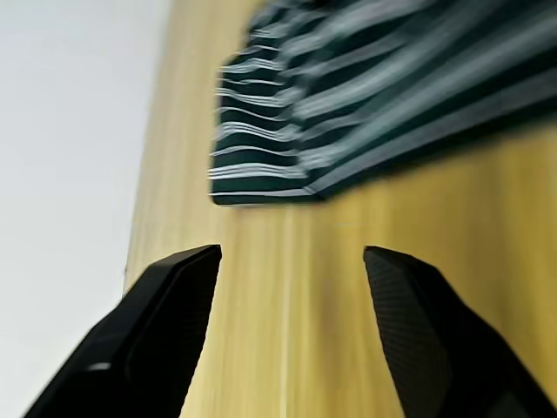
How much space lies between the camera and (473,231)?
0.12m

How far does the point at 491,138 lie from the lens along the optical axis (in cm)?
11.6

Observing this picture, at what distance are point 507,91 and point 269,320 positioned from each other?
0.643 ft

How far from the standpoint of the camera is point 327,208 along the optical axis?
0.18m

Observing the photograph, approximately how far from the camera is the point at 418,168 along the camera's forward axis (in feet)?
0.46

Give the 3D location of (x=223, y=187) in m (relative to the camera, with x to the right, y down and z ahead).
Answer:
(-0.057, -0.037, 0.252)

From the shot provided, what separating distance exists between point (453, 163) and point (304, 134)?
11.2cm

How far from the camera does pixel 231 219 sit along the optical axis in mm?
278

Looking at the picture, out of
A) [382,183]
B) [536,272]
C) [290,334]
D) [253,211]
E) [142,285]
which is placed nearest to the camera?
[142,285]

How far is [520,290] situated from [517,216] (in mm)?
29

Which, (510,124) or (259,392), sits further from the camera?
(259,392)

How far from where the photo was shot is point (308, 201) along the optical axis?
0.20m

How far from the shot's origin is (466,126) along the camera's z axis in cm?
12.4

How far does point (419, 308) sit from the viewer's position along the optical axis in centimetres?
6.1

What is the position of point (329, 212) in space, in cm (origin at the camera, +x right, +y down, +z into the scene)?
(3.2, -0.9, 18.0)

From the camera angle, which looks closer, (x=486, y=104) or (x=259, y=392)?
(x=486, y=104)

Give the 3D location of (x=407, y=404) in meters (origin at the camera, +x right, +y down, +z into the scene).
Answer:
(0.033, 0.047, 0.069)

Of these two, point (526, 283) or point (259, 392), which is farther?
point (259, 392)

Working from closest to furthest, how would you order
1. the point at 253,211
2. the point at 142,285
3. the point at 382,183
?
the point at 142,285
the point at 382,183
the point at 253,211

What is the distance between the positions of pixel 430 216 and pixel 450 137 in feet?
0.13

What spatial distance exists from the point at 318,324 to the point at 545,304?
0.11 meters

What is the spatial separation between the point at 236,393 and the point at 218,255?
0.18m

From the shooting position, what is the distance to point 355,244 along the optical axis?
15.9cm
